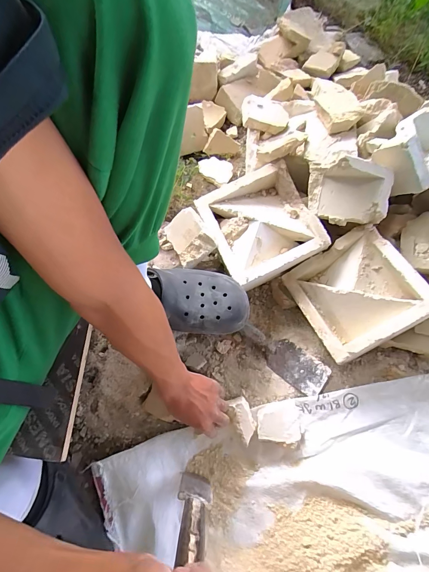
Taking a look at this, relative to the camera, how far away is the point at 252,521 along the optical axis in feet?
1.746

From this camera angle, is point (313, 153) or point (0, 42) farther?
point (313, 153)

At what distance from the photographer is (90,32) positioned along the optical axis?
0.523ft

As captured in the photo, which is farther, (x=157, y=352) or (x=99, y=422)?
(x=99, y=422)

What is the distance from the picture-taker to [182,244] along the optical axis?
0.600m

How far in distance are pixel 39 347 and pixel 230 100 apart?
2.449 feet

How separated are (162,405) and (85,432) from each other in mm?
148

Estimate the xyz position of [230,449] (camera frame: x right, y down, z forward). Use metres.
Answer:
(0.030, 0.306, 0.575)

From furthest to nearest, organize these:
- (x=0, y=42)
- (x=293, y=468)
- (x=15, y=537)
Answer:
(x=293, y=468) > (x=15, y=537) > (x=0, y=42)

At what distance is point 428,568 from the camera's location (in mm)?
505

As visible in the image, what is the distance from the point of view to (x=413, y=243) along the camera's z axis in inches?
23.01

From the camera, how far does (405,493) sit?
537 mm

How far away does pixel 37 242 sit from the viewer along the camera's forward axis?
209 mm

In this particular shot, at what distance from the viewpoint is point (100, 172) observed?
222mm

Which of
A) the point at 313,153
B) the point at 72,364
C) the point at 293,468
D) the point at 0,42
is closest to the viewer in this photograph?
the point at 0,42

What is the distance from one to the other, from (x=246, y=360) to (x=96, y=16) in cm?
54.8

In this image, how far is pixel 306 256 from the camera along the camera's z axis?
1.956ft

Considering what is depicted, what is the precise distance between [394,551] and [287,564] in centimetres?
18.0

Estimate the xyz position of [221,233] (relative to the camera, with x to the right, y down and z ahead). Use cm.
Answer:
(1.3, -10.5, 61.5)

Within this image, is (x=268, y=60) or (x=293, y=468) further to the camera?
(x=268, y=60)

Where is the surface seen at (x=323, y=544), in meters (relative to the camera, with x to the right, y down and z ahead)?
(0.179, 0.423, 0.504)

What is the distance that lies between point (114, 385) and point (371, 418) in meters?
0.499

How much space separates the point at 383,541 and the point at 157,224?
2.035 ft
